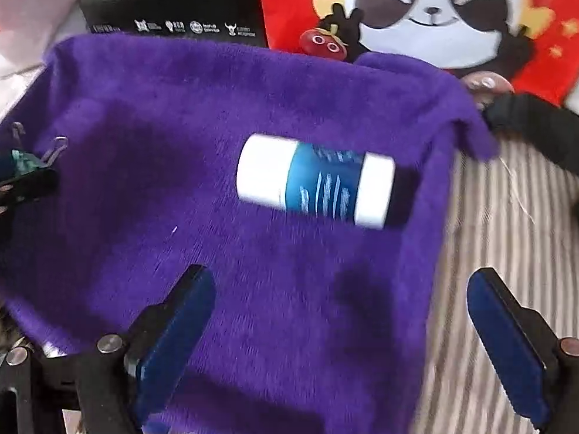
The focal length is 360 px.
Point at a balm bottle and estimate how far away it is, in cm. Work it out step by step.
Pixel: (280, 173)
Opposite edges: (238, 166), (390, 194)
Span in the image = √((390 − 238)² + (194 − 166)²) = 155 px
Physical span ≈ 7.8 cm
Depth = focal length × physical span ÷ span in the image = 360 × 7.8 ÷ 155 = 18.1 cm
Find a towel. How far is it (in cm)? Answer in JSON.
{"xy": [303, 374], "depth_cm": 15.6}
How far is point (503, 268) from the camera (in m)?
0.182
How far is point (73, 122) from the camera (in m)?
0.248
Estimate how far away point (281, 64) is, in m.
0.218
